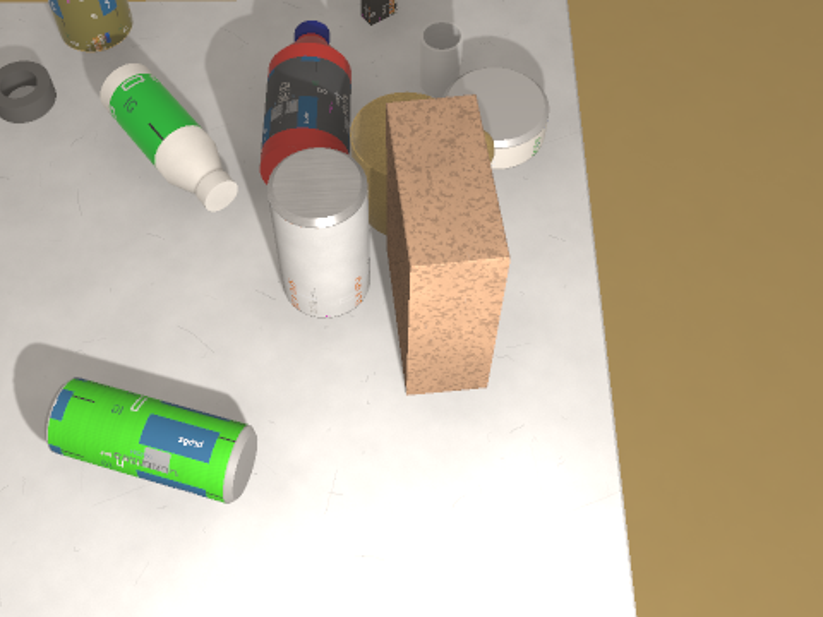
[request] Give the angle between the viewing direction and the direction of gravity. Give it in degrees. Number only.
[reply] 31
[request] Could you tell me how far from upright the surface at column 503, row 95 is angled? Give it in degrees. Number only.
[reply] 90
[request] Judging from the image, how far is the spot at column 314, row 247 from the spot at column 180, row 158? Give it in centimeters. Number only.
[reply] 17
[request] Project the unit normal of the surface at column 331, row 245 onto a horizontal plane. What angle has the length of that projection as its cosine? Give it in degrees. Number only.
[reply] 0
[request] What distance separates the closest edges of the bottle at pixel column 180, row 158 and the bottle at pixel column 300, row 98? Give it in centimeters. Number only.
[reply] 2
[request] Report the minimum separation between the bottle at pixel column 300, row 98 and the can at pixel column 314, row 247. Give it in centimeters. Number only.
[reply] 5
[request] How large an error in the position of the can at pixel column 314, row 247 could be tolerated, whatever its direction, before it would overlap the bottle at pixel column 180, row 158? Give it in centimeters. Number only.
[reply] 7
